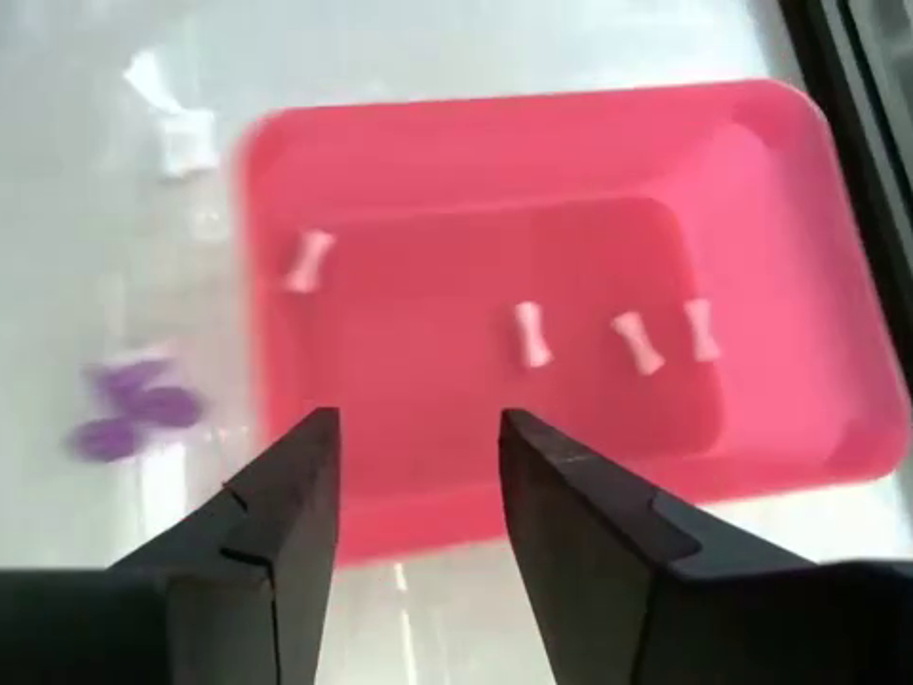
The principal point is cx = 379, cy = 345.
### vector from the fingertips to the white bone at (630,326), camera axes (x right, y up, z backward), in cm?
(8.9, 2.3, -13.2)

